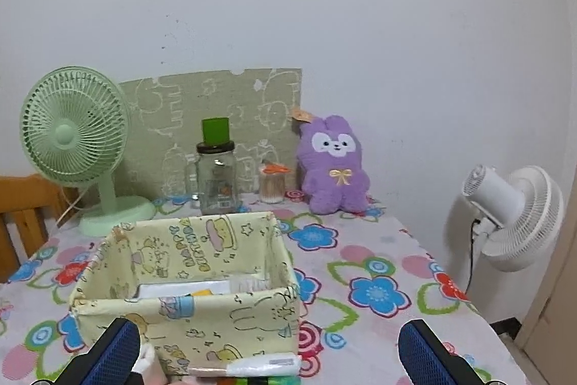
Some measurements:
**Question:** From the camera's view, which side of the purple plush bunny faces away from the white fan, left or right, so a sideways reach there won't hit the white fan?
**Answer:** Left.

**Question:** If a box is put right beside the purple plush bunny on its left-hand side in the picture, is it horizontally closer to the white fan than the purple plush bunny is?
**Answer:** No.

